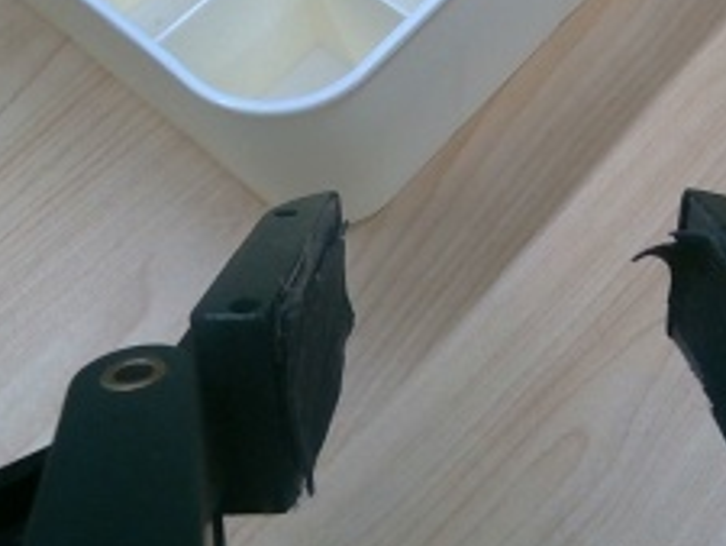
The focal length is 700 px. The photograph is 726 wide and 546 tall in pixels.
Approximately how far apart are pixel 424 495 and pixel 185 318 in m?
0.09

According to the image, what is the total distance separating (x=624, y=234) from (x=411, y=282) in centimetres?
6.7

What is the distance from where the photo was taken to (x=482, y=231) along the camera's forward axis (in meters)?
0.21

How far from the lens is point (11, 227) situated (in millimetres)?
236

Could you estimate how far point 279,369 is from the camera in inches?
3.15

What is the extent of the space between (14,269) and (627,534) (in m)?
0.20

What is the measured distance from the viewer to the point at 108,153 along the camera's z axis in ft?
0.79

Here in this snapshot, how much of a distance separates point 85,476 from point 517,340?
5.96 inches

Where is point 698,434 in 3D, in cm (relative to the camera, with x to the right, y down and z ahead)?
(9.2, 4.5, 18.3)

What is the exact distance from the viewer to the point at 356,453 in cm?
19.5

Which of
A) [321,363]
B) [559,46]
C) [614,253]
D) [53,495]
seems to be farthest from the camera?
[559,46]

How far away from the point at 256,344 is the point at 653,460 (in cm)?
14.4

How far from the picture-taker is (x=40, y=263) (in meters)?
0.23

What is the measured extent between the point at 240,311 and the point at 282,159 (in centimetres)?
9.4

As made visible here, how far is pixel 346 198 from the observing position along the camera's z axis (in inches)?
7.73

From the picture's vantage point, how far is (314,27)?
23.0 cm

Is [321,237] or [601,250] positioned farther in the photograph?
[601,250]

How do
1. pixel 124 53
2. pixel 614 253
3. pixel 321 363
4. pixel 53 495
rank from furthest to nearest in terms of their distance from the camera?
1. pixel 614 253
2. pixel 124 53
3. pixel 321 363
4. pixel 53 495

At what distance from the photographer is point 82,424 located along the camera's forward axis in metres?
0.07

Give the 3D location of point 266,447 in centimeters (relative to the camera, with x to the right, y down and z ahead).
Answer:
(-1.1, 2.0, 8.3)

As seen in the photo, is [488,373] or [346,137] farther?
[488,373]

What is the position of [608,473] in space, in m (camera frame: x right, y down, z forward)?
(0.066, 0.054, 0.183)

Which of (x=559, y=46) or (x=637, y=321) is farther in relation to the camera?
(x=559, y=46)
